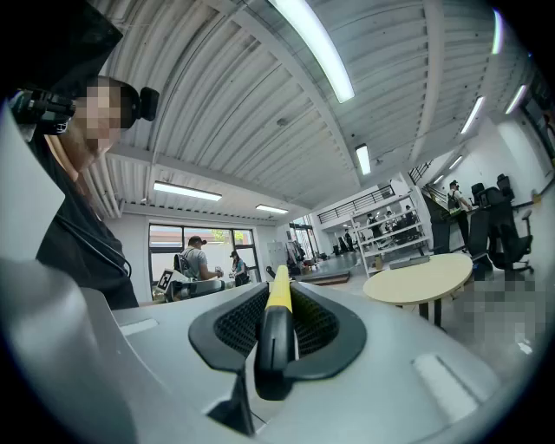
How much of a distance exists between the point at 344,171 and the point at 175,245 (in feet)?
16.28

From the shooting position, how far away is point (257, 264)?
490.9cm

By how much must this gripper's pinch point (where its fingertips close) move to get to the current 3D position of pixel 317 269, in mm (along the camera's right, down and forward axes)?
(1841, 2327, 5804)

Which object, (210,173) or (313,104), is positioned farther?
(210,173)

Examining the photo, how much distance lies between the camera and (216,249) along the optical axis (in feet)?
12.98

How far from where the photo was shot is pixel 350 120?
1.62 meters

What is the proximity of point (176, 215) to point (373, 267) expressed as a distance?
5717 millimetres

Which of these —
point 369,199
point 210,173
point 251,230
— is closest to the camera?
point 210,173

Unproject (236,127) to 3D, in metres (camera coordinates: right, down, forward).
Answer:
(-0.568, -1.209, 1.480)

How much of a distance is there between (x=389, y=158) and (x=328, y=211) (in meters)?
5.77

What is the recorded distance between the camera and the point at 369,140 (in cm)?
209.9

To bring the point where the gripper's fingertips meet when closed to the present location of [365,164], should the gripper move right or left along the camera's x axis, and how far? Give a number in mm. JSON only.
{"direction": "right", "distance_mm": 1741}

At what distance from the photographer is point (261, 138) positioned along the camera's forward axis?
1.74m

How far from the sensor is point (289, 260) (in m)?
5.74

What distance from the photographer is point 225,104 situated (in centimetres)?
113.5

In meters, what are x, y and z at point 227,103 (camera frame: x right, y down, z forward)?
(-0.582, -1.306, 1.134)

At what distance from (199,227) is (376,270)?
5.26m

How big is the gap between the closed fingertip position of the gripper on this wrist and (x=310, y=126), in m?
2.18

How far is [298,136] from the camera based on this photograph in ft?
6.06

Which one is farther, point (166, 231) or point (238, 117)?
point (166, 231)

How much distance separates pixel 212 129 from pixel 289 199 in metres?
2.84

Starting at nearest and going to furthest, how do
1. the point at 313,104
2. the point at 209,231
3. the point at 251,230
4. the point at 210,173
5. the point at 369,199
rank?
the point at 313,104 → the point at 210,173 → the point at 209,231 → the point at 251,230 → the point at 369,199

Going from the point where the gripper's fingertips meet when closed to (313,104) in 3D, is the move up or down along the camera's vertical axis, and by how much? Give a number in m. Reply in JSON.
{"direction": "up", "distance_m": 1.524}

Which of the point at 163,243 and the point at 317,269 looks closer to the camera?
the point at 163,243

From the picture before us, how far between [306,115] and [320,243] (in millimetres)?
7145

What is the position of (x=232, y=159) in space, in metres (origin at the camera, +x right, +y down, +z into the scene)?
(-0.776, -1.008, 2.009)

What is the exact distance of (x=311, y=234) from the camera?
780.2 cm
